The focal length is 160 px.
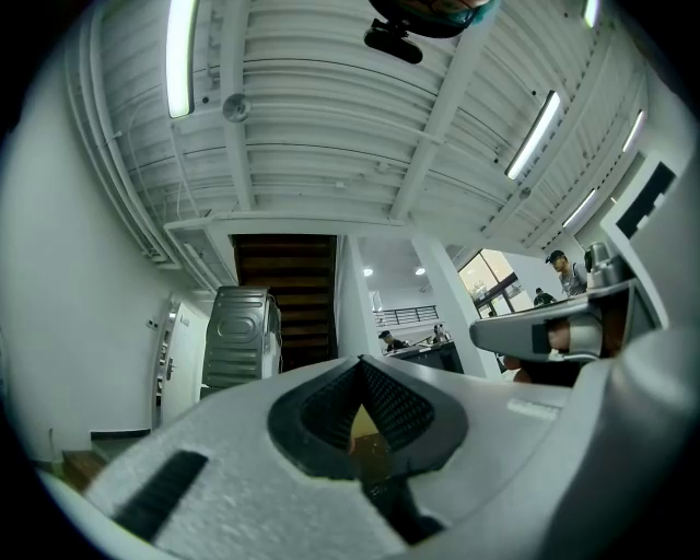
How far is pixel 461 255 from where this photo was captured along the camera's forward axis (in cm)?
574.1

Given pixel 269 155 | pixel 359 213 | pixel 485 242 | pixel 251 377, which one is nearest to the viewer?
pixel 251 377

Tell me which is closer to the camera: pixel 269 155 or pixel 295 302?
pixel 269 155

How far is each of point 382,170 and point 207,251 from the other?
2.453 m

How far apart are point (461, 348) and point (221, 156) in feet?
9.293

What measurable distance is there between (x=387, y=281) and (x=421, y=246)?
535.3cm

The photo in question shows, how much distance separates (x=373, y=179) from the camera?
1.597 metres

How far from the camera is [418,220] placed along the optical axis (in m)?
2.043

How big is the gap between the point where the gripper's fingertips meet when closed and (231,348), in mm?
1381

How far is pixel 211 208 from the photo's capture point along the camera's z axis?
143.9 centimetres

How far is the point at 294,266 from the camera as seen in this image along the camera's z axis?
2.029 metres

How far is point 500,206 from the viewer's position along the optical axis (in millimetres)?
2028

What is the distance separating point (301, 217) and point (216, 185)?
99.5cm

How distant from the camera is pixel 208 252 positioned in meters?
1.835

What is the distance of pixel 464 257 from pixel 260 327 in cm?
696.0

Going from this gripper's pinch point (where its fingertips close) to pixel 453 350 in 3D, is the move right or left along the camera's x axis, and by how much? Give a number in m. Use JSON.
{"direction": "right", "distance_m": 0.990}

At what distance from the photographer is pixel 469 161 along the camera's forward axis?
56.76 inches

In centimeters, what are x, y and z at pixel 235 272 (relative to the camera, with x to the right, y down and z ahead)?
(-173.6, -7.0, 208.0)

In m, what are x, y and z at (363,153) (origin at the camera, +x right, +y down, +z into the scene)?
(0.071, -1.173, 1.348)

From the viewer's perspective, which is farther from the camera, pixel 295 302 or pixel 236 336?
pixel 295 302

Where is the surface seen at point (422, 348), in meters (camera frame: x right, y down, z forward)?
(0.590, 0.628, 1.345)

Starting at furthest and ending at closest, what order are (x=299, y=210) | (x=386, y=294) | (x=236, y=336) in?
(x=386, y=294), (x=299, y=210), (x=236, y=336)

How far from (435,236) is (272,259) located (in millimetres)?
2075

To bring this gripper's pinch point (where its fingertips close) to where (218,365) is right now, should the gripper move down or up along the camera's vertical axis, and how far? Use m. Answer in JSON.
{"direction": "down", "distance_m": 0.587}

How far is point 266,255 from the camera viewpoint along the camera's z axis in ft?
6.451

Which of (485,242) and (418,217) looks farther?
(485,242)

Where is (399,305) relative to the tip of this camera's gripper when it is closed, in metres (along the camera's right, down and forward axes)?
(2.090, 1.296, 7.641)
